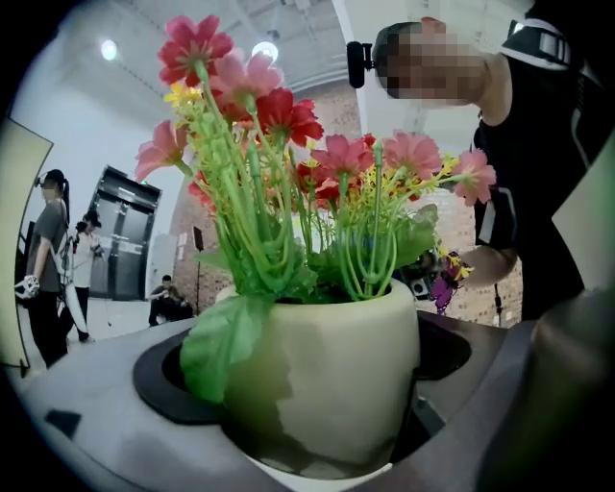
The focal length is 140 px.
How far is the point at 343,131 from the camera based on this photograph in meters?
1.965

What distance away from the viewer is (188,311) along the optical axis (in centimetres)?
210.8

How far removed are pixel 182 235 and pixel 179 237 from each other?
164mm

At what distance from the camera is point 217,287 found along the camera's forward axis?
2136 millimetres

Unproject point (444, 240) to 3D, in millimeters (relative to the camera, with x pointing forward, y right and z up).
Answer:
(1247, 1416, 49)

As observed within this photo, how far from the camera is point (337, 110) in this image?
212.7 centimetres

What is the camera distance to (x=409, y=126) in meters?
1.413

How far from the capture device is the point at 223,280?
2.123 metres

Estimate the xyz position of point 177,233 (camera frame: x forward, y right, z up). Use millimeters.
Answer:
(3033, -3553, 324)

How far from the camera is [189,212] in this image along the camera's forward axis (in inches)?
117.09

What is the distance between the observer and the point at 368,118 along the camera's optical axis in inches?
45.99

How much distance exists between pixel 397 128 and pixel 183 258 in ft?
14.591

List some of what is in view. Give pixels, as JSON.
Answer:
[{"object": "green leaf", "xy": [223, 347]}, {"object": "cream flower pot", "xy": [332, 380]}]
